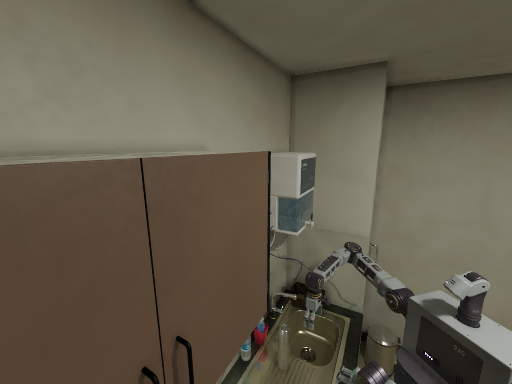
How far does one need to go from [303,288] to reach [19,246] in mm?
1922

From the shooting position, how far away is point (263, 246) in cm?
82.6

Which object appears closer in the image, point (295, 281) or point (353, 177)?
point (353, 177)

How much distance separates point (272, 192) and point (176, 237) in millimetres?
982

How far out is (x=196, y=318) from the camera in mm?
538

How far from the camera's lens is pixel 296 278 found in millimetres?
1925

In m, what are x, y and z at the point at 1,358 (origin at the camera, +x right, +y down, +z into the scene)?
(-0.287, 0.188, 0.253)

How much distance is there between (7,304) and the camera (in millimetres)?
253

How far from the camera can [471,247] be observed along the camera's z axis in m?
1.872

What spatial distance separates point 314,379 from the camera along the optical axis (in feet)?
4.029

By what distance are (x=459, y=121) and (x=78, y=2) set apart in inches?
93.49

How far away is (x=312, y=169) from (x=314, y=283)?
739 millimetres

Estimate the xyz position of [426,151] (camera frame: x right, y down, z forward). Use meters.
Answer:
(1.447, -0.344, 1.904)

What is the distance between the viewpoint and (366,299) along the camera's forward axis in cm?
237.4

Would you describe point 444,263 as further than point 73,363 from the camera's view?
Yes

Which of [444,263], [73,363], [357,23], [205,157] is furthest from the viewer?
[444,263]

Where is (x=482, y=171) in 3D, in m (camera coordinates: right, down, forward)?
(1.772, -0.160, 1.756)

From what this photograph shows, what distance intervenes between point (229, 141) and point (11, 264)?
2.946 feet

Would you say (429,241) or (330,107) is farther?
(429,241)

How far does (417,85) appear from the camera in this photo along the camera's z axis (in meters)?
1.856

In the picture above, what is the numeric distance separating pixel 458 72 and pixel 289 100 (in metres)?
1.195

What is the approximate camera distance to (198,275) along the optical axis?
529mm

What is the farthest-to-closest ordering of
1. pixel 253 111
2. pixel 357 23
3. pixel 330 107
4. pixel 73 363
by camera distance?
1. pixel 330 107
2. pixel 253 111
3. pixel 357 23
4. pixel 73 363
